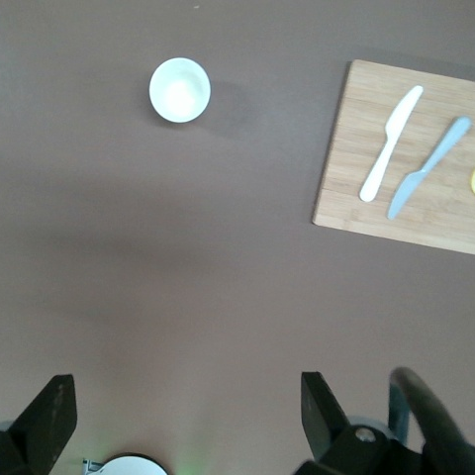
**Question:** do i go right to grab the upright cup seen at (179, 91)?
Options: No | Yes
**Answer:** No

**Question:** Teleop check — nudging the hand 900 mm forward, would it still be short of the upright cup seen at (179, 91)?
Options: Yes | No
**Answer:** No

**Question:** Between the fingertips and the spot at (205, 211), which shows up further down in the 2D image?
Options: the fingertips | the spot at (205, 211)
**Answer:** the fingertips

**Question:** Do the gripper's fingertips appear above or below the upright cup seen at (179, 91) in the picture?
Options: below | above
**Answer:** below

